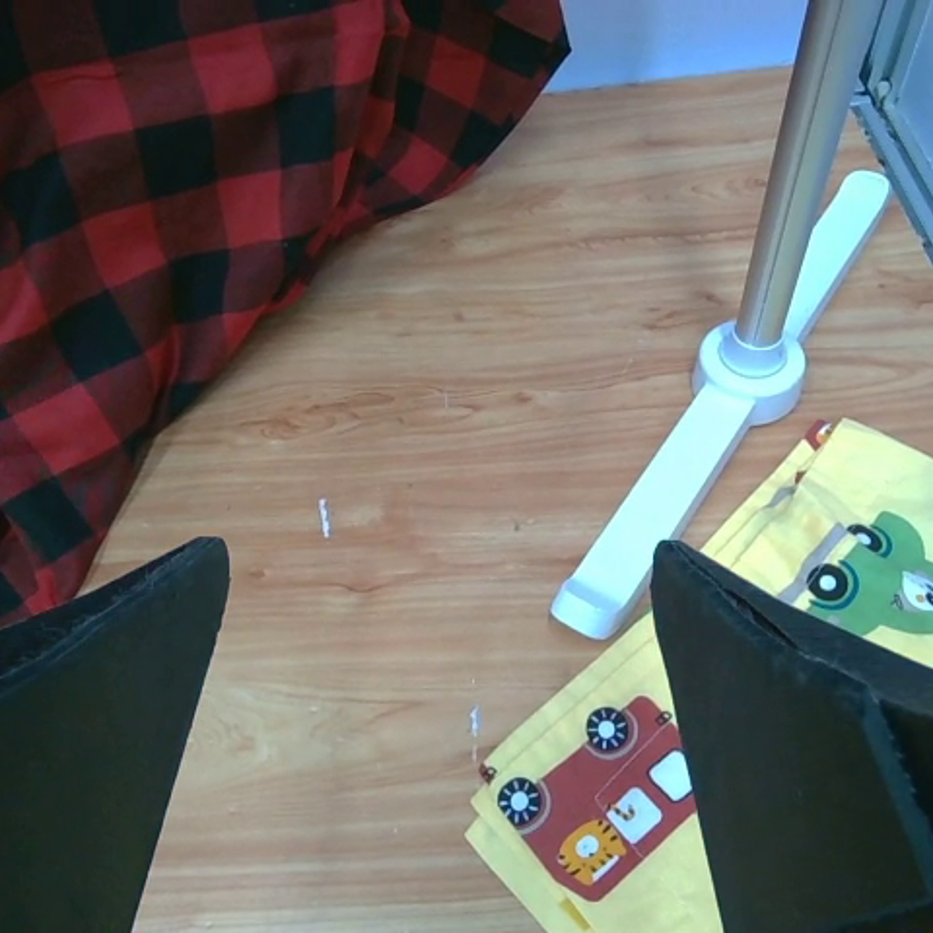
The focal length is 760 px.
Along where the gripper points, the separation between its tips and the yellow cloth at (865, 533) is 0.125 m.
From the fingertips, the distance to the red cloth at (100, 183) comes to 0.345 m.
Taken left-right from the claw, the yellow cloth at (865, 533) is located 0.196 m to the right.
